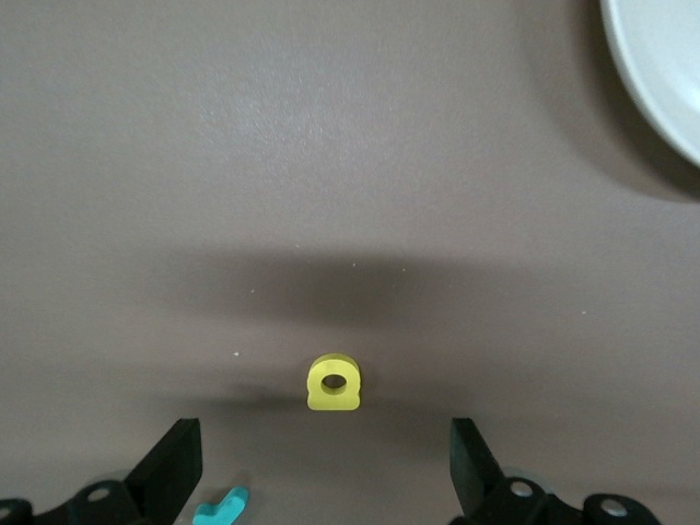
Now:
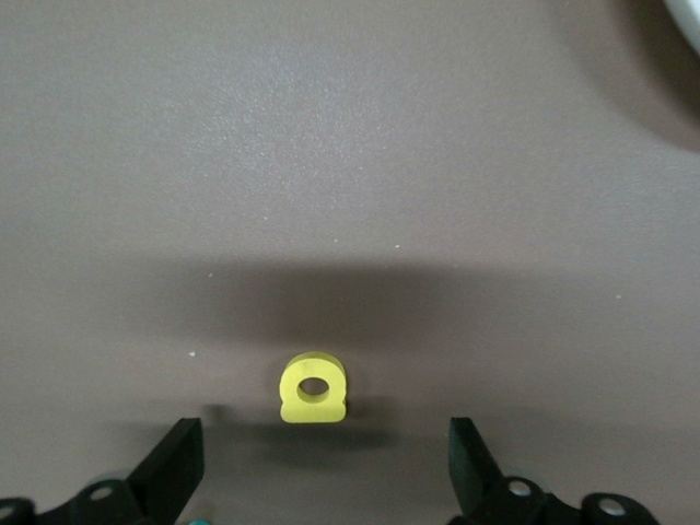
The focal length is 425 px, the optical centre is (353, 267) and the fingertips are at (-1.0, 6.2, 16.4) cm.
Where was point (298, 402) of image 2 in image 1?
[321, 394]
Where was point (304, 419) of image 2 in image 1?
[326, 407]
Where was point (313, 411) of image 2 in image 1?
[333, 401]
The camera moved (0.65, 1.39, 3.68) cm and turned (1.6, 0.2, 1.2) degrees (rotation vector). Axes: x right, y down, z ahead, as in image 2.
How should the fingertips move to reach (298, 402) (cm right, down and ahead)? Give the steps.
Same point in image 1: (321, 394)
Lens distortion: small
Corrected for the turn = (321, 394) rotated by (-1.6, -0.2, -1.2) degrees = (322, 408)
Shift in x = 322 - 298 = 24 px
Pixels from centre = 322 - 353 = -31 px
Depth = (focal length × move right - pixels from centre × move ahead) / shift = (425 × 0.65 - (-31) × 3.68) / 24 = (276.25 - (-114.08)) / 24 = 390.33 / 24 = 16.3 cm
Right of the camera = (x - centre x) × depth / focal length = (298 - 353) × 16.3 / 425 = -2.1 cm
Down from the camera = (y - centre y) × depth / focal length = (402 - 267) × 16.3 / 425 = 5.2 cm
Offset = (right, down, depth) - fingertips = (-2.1, 5.2, 16.3) - (-1.0, 6.2, 16.4) = (-1.1, -1.0, -0.1) cm
Would closing now pinch that exact spot? maybe
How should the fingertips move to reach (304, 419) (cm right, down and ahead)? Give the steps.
Same point in image 1: (326, 407)
Lens distortion: small
Corrected for the turn = (326, 407) rotated by (-1.6, -0.2, -1.2) degrees = (327, 421)
Shift in x = 327 - 304 = 23 px
Pixels from centre = 327 - 353 = -26 px
Depth = (focal length × move right - pixels from centre × move ahead) / shift = (425 × 0.65 - (-26) × 3.68) / 23 = (276.25 - (-95.68)) / 23 = 371.93 / 23 = 16.2 cm
Right of the camera = (x - centre x) × depth / focal length = (304 - 353) × 16.2 / 425 = -1.9 cm
Down from the camera = (y - centre y) × depth / focal length = (419 - 267) × 16.2 / 425 = 5.8 cm
Offset = (right, down, depth) - fingertips = (-1.9, 5.8, 16.2) - (-1.0, 6.2, 16.4) = (-0.9, -0.4, -0.2) cm
Would closing now pinch that exact spot? yes
